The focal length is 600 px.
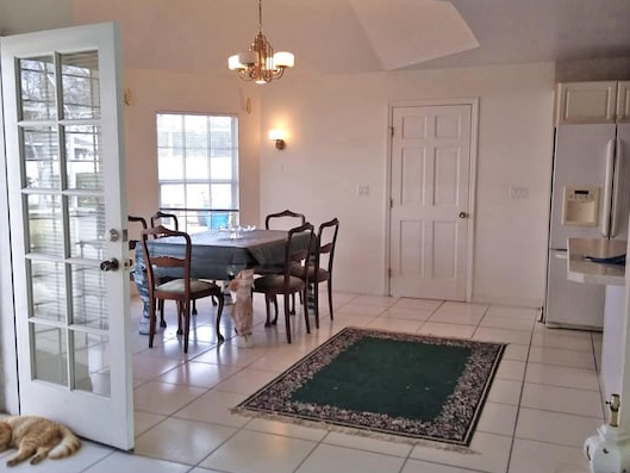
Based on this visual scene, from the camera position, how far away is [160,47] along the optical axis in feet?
19.5

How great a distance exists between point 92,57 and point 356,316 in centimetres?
356

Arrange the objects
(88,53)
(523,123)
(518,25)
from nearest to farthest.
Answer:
1. (88,53)
2. (518,25)
3. (523,123)

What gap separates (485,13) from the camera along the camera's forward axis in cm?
422

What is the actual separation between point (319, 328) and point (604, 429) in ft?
9.75

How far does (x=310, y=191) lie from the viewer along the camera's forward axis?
671 cm

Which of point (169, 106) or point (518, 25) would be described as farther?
point (169, 106)

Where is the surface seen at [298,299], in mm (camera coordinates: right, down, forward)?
(-174, 660, 6254)

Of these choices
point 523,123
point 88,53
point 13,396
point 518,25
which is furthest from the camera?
point 523,123

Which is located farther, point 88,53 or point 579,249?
point 579,249

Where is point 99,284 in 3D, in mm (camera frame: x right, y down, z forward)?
(-1011, 224, 2801)

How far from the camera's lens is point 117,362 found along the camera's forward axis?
2.72m

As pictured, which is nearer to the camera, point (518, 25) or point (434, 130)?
point (518, 25)

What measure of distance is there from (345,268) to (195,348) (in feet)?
8.19

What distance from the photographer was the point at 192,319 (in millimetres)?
5372

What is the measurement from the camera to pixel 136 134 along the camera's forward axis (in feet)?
20.0

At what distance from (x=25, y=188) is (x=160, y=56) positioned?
3.51 m

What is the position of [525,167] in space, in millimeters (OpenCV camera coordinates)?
(2032, -665, 5791)

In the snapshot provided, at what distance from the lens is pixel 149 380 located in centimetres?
381

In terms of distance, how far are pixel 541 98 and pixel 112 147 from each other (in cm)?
439

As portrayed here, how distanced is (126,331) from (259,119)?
454 centimetres

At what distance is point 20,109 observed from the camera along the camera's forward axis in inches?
114

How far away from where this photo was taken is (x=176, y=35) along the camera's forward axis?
5919 mm
